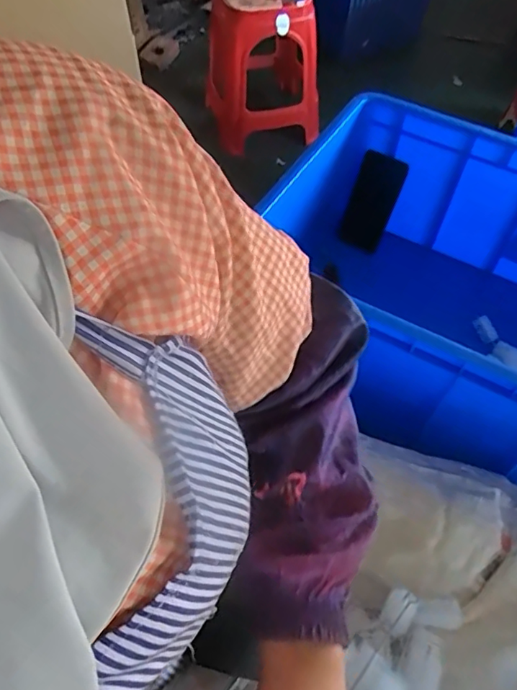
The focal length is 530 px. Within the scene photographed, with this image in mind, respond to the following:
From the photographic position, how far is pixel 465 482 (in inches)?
23.46

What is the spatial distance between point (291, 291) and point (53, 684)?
0.770 ft

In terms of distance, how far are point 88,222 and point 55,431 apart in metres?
0.079

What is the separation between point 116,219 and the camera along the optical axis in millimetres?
206

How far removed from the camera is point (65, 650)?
0.176 meters

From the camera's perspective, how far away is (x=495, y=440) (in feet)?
1.961

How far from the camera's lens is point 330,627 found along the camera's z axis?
12.27 inches

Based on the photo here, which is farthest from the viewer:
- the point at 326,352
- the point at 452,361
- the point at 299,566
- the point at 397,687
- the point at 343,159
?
the point at 343,159

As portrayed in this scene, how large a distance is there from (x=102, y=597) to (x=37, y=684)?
0.031 meters

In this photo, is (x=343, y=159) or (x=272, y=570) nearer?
(x=272, y=570)

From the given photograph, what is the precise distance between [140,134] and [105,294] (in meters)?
0.070

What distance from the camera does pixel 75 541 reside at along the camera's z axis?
18.6 centimetres

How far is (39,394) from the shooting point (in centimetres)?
17.5

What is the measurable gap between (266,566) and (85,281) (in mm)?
208

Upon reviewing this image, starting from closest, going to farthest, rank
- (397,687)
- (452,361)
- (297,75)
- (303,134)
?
(397,687) → (452,361) → (303,134) → (297,75)

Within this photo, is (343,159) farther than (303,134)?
No

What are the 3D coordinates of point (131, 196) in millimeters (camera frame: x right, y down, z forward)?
(-51, -59, 209)

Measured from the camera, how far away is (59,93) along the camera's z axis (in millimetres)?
206

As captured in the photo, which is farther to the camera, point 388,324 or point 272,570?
point 388,324

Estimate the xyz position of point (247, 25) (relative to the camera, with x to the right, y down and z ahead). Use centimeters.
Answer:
(-3.5, -100.6, 165.6)

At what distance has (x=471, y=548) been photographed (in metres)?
0.514

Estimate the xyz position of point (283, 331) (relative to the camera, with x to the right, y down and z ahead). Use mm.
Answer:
(16, -9, 337)
